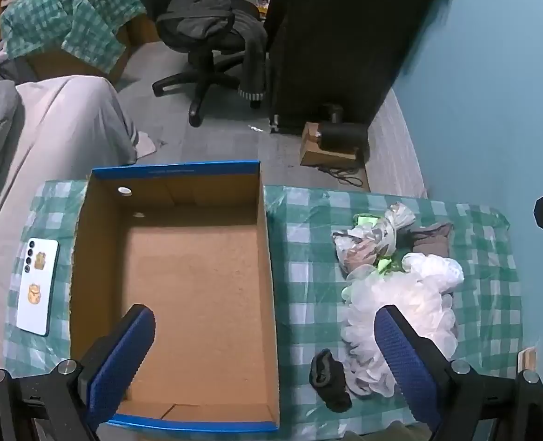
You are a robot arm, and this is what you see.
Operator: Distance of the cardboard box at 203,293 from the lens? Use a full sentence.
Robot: In camera coordinates, the cardboard box at 203,293 has a depth of 38.1 cm.
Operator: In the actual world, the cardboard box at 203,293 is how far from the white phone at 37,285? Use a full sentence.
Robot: In the real scene, the cardboard box at 203,293 and the white phone at 37,285 are separated by 28.9 cm, point to point.
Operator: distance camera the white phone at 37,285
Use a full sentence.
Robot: The range from the camera to the white phone at 37,285 is 34.1 cm.
